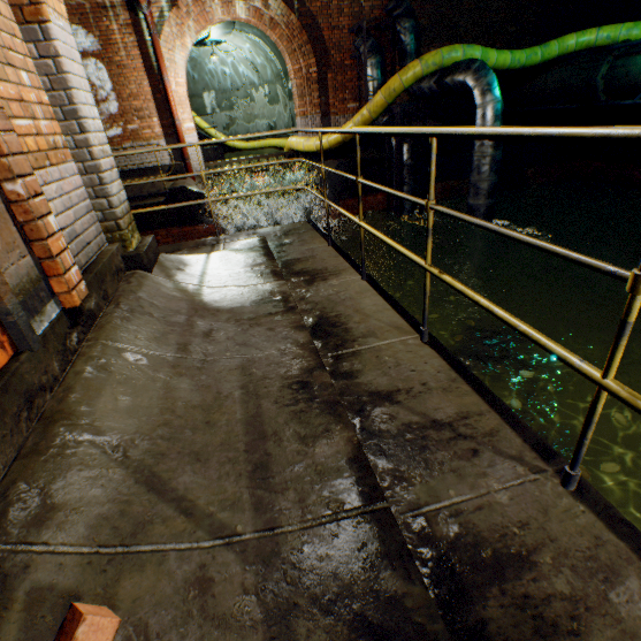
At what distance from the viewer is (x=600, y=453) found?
25.3ft

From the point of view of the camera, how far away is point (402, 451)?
1.78 meters

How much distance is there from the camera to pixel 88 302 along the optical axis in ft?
7.59

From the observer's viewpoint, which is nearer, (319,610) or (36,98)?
(319,610)

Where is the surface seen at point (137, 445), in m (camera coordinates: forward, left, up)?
(1.58, 0.81, -0.55)

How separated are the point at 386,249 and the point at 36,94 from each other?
10202mm

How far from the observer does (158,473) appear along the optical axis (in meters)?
1.49

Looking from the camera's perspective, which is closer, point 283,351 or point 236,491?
point 236,491

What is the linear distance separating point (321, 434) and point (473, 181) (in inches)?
334

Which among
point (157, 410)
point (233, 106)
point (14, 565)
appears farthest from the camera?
point (233, 106)

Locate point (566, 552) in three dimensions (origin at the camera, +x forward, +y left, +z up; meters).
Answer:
(1.31, -0.89, -0.84)

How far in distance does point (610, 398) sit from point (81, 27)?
1612 centimetres

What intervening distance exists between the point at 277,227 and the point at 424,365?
13.7ft

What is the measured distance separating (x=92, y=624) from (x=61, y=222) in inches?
94.4

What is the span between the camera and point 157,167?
11.2 m

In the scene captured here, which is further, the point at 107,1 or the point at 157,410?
the point at 107,1

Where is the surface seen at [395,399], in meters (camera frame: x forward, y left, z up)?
(2.11, -0.43, -0.46)

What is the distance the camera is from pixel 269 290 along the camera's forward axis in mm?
3402

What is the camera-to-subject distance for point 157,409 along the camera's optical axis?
1.82 meters

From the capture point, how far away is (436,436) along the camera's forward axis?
72.5 inches

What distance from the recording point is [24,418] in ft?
4.86

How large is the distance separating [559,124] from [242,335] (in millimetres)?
15301

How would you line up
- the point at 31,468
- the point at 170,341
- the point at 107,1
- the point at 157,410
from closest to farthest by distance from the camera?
the point at 31,468
the point at 157,410
the point at 170,341
the point at 107,1
